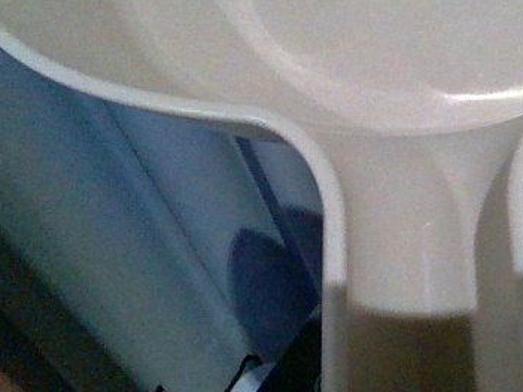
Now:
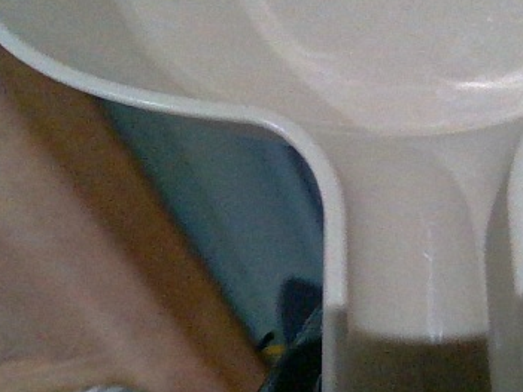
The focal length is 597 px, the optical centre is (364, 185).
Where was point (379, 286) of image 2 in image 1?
moved
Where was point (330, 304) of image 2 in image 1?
on the gripper
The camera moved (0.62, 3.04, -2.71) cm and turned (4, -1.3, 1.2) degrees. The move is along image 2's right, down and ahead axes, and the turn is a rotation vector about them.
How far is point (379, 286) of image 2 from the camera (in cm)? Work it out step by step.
In image 1: it moved, so can't triangulate
Depth ≈ 8.3 cm
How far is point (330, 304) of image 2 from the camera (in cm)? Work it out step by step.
In image 1: it moves with the camera, so can't triangulate
Depth ≈ 7.6 cm
